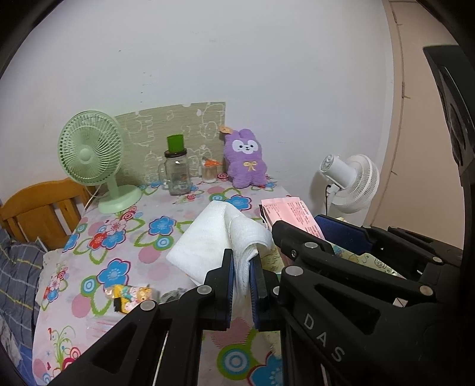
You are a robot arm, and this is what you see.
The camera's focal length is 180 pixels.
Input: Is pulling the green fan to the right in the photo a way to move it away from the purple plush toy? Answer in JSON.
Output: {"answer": "no"}
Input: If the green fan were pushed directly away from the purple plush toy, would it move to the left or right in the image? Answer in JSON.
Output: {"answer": "left"}
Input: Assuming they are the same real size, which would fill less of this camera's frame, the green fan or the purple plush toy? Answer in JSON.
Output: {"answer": "the purple plush toy"}
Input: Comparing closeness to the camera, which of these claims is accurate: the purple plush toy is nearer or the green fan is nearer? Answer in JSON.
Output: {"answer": "the green fan is nearer"}
